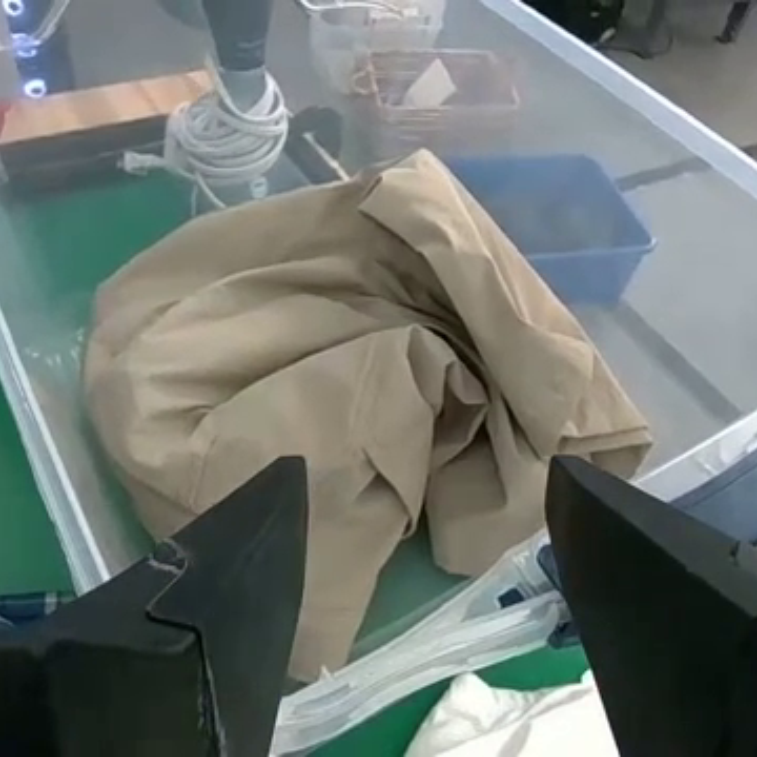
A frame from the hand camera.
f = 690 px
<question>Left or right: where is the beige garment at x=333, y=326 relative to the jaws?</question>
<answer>left</answer>
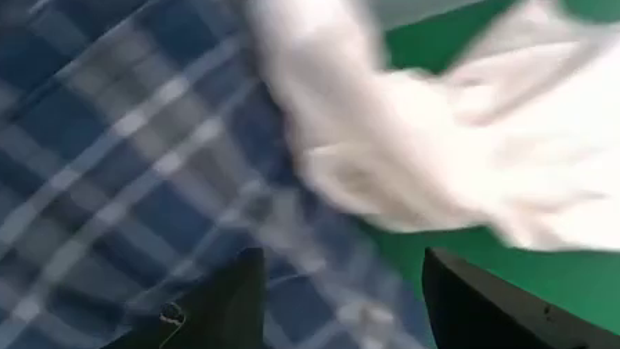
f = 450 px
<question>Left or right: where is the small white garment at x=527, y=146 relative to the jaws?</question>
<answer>right</answer>
